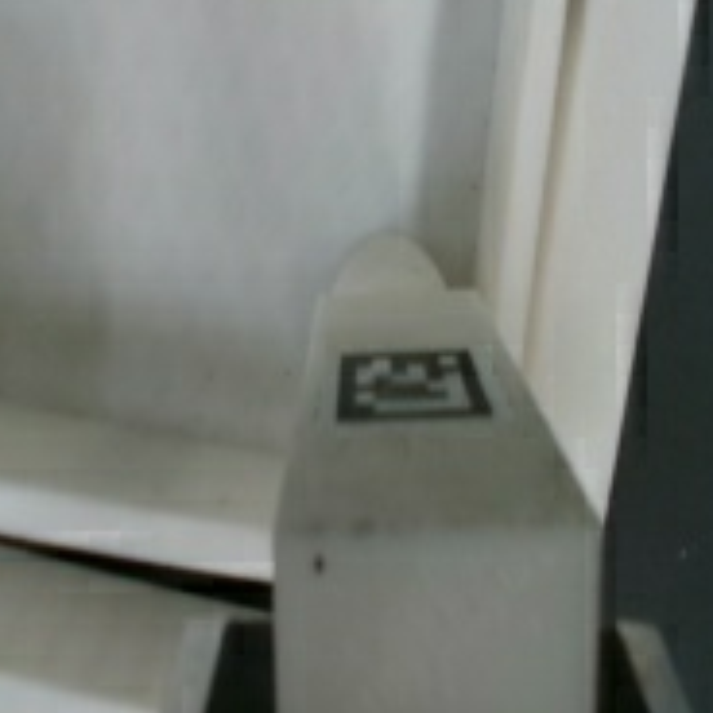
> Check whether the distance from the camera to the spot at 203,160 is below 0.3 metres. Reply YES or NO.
YES
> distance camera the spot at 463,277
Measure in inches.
About 6.0 inches
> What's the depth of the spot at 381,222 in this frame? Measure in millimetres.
About 150 millimetres
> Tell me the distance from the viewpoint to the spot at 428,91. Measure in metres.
About 0.146 metres
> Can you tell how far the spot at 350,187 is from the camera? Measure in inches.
About 5.9 inches
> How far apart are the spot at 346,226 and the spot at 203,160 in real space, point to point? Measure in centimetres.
About 3.5 centimetres
